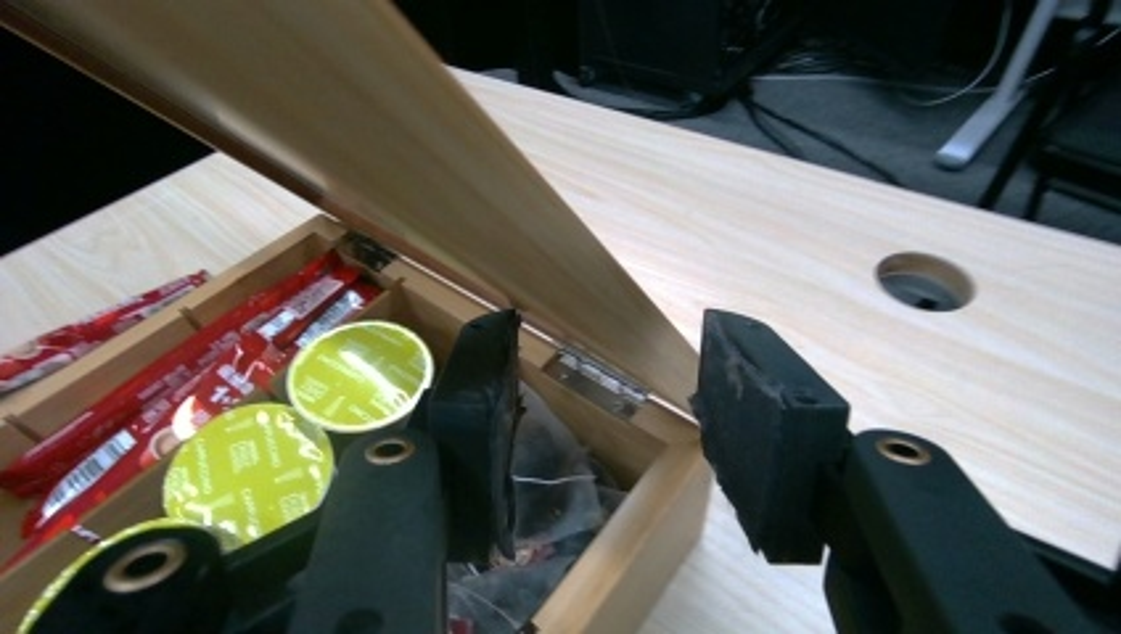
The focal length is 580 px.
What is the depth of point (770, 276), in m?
0.340
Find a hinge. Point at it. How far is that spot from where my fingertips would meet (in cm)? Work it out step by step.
Where the fingertips would meet: pixel (605, 350), depth ≈ 11.2 cm
Hinge: pixel (596, 381), depth ≈ 20.4 cm
Ahead = object depth - fingertip depth = 20.4 - 11.2 = 9.2 cm
Right of the fingertips ≈ 0.4 cm
Down from the fingertips ≈ 1.7 cm
Total distance = sqrt(ahead^2 + right^2 + down^2) = sqrt(9.2^2 + 0.4^2 + 1.7^2) = 9.4 cm
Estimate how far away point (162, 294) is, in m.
0.370
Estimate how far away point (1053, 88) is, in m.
0.808
